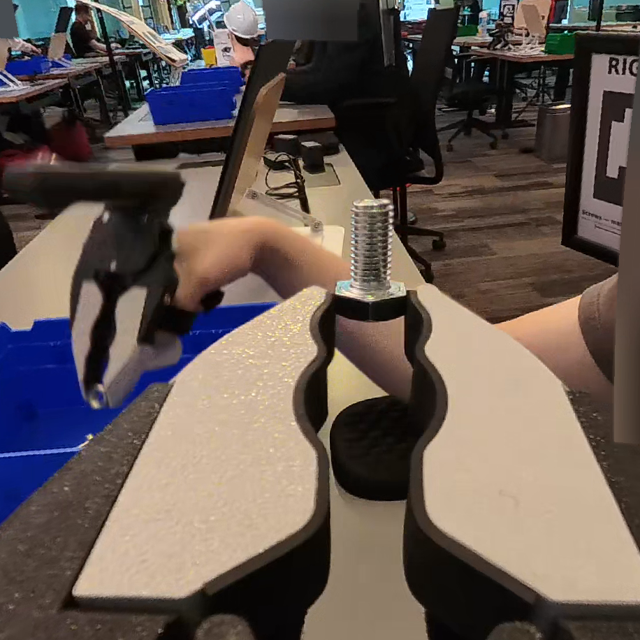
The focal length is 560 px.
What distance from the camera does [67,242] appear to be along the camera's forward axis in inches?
48.56

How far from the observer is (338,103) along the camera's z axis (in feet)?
7.127

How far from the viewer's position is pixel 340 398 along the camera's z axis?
60.1cm

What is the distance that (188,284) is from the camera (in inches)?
18.01

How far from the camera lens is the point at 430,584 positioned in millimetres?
72

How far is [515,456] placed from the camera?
7.9 cm

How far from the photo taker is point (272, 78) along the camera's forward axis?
0.913m

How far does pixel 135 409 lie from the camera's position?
92 mm

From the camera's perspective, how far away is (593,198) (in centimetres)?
79.8
